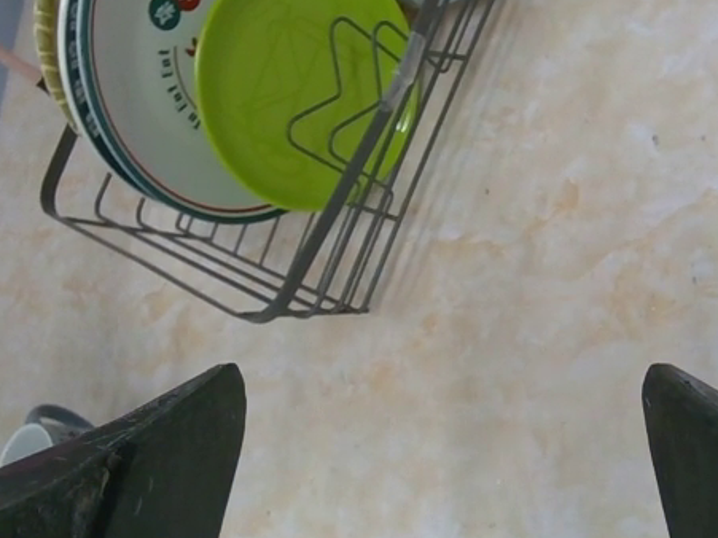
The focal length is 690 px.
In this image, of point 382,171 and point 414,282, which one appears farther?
point 382,171

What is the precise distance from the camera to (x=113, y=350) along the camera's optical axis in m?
0.61

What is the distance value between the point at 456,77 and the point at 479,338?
0.579 ft

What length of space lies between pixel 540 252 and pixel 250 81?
0.19 metres

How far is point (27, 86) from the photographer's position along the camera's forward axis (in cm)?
81.9

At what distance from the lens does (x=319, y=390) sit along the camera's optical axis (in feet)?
1.52

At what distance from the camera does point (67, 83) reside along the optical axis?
36.6 centimetres

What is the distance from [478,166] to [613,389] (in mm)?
164

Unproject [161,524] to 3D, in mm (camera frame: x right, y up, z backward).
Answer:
(-30, -39, -109)

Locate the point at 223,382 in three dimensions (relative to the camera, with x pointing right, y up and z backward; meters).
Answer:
(-0.026, -0.022, -0.138)

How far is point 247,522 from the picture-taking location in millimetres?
473

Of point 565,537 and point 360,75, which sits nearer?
point 565,537

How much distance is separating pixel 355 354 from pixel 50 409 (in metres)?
0.27

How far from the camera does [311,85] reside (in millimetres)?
411

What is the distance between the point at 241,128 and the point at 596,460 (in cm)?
26.4

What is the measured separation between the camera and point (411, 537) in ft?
1.29

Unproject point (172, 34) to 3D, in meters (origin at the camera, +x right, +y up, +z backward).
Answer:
(-0.098, 0.126, -0.389)

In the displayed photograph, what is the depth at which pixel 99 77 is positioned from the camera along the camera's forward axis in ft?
1.20

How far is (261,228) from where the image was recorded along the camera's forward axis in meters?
0.54

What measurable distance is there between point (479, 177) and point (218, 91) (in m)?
0.16

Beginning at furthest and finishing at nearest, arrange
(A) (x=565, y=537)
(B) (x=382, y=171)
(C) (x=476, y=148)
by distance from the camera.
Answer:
(B) (x=382, y=171)
(C) (x=476, y=148)
(A) (x=565, y=537)

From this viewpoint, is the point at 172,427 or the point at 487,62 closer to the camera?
the point at 172,427

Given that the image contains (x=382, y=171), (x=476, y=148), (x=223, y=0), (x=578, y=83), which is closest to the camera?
(x=223, y=0)
